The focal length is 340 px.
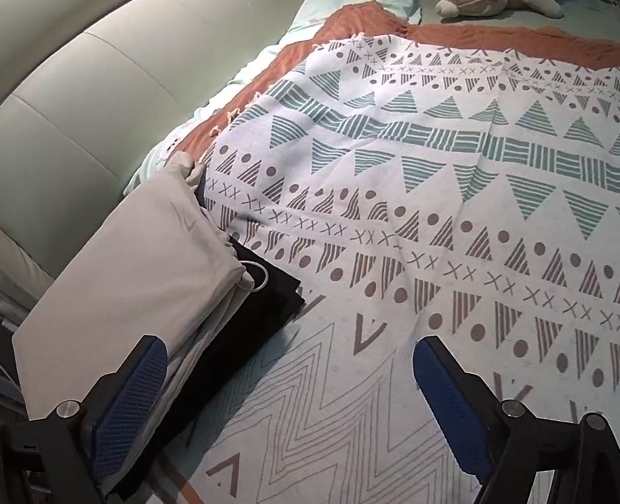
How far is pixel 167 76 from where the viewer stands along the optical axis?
28.66 inches

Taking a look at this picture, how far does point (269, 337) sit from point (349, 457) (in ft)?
0.501

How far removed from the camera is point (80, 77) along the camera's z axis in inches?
22.79

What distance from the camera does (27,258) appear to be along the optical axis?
1.864 feet

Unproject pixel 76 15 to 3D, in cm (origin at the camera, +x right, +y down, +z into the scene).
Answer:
(-55.3, -57.5, 53.9)

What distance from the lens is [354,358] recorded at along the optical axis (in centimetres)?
29.2

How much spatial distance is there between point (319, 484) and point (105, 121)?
0.785 metres

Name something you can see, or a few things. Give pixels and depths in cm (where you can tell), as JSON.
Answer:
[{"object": "folded black garment", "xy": [250, 315], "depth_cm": 35.6}, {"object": "patterned blanket", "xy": [486, 233]}, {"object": "white drawstring", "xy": [259, 271]}]

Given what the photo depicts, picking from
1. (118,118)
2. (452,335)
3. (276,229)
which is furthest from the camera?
(118,118)

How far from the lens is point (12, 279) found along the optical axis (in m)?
0.536

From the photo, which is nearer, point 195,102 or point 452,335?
point 452,335

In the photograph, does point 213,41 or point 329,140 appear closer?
point 329,140

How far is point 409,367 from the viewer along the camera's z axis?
27.1cm

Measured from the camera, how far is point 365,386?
0.272m

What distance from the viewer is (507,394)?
0.220 m

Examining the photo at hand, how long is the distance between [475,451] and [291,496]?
219mm

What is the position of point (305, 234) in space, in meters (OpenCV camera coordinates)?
(-0.006, -0.021, 0.417)

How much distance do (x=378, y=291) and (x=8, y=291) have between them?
0.762m
